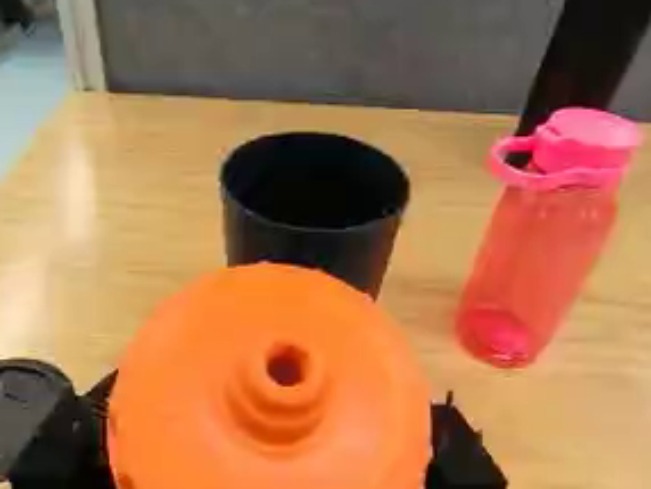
What depth does the camera see the pink bottle at in centimeters? No need to be exact. Don't use digits. Thirty-one centimetres.
What depth does the camera see the domed orange lid at in centimeters? No need to be exact. Don't use digits. Ten centimetres.
How long do you think the pink bottle is in centimeters? No need to be exact. Don't use digits. Eighteen centimetres.
